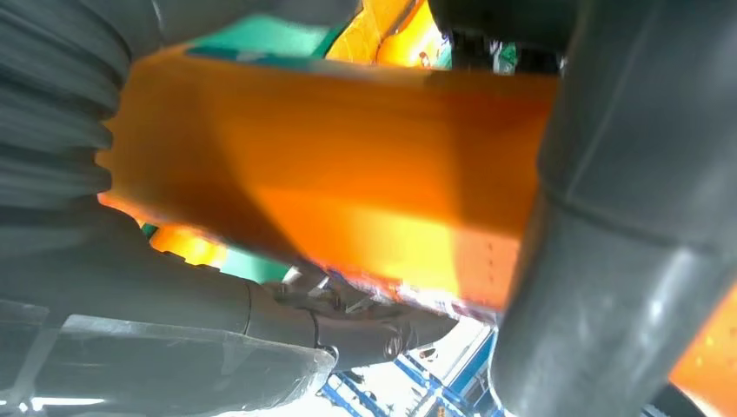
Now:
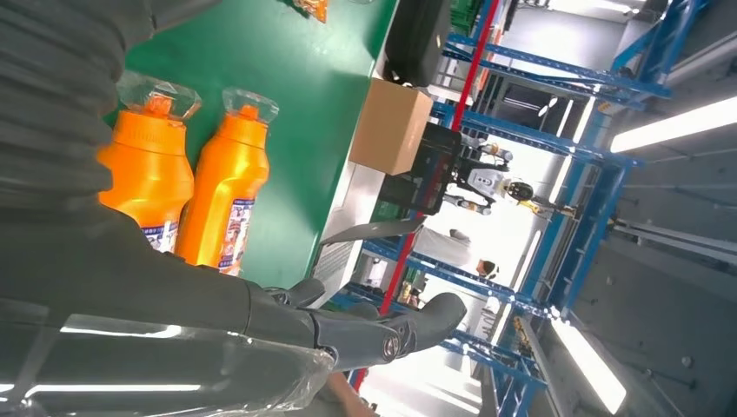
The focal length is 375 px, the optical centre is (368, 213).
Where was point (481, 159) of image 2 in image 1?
hidden
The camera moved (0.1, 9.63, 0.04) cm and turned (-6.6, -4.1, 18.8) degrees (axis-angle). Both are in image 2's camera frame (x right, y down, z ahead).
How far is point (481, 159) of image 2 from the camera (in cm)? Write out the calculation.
Same point in image 1: hidden, so can't triangulate
Depth by eye ≈ 348.3 cm
